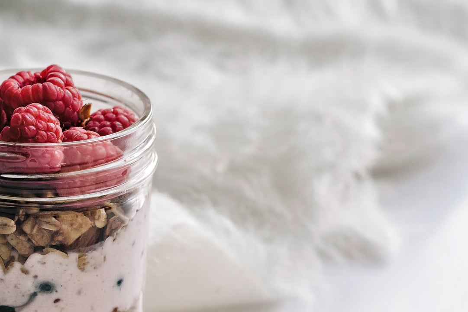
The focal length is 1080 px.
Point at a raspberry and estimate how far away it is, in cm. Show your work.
Location: (45, 92)
Edges: (3, 82), (82, 103)
Size in the image = sqrt((82 - 3)^2 + (103 - 82)^2) = 82 px
Physical size: about 2.5 cm
Depth = focal length * physical size / size in the image = 1080 * 2.5 / 82 = 32.9 cm
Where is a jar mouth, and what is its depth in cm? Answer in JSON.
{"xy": [17, 151], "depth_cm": 30.6}
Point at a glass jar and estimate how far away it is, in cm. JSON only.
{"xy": [40, 268], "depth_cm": 31.6}
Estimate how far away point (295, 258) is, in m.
0.44
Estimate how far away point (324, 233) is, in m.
0.46
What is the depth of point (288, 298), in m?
0.43
